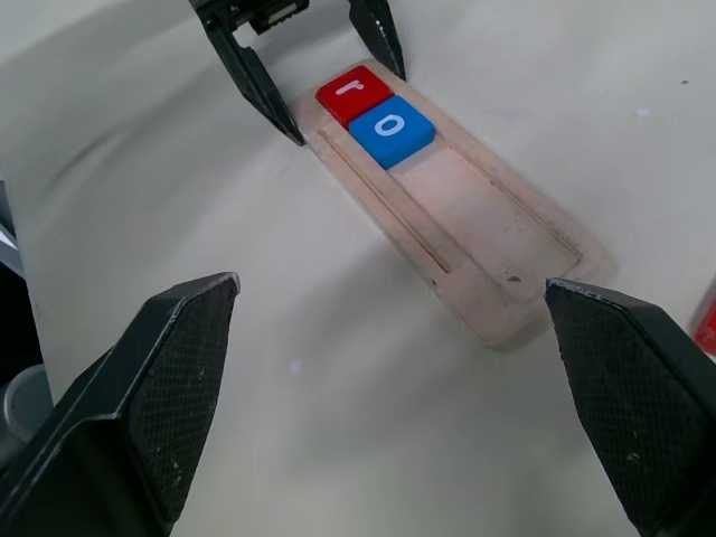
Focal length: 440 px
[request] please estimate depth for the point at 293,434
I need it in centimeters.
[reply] 15.7 cm.
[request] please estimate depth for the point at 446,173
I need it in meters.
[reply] 0.201 m.
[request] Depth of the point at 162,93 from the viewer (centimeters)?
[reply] 28.3 cm.
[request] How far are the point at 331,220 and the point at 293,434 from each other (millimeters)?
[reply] 94 mm.
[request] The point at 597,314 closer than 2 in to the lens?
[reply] No.
